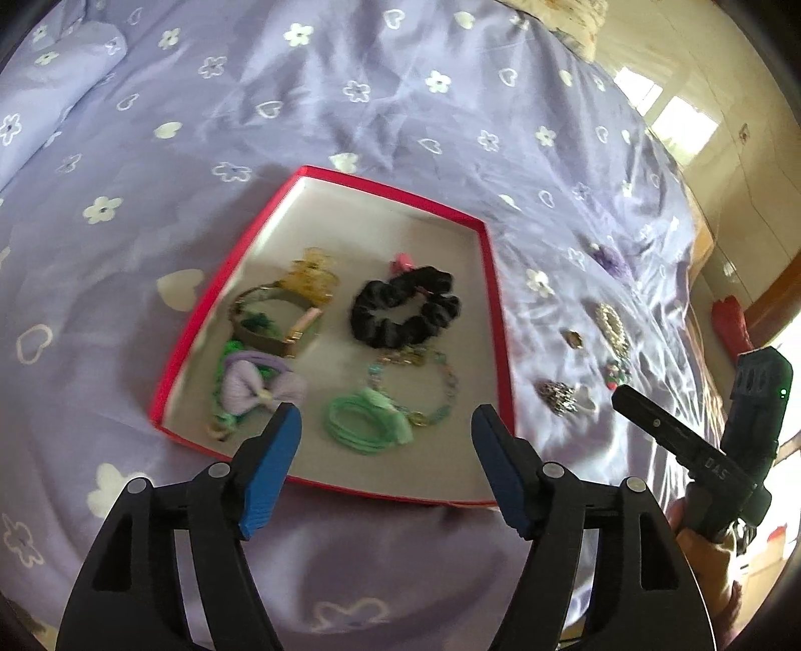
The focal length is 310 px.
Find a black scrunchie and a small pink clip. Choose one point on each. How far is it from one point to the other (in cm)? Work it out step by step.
Black scrunchie: at (379, 333), depth ~ 21.1 cm
Small pink clip: at (401, 263), depth ~ 25.8 cm
Difference across the image ~ 6.1 cm
Depth difference = 25.8 - 21.1 = 4.7 cm
Distance = sqrt(difference across the image**2 + depth difference**2) = sqrt(6.1**2 + 4.7**2) = 7.7 cm
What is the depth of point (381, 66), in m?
0.350
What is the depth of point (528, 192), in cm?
46.2
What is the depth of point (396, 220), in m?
0.311
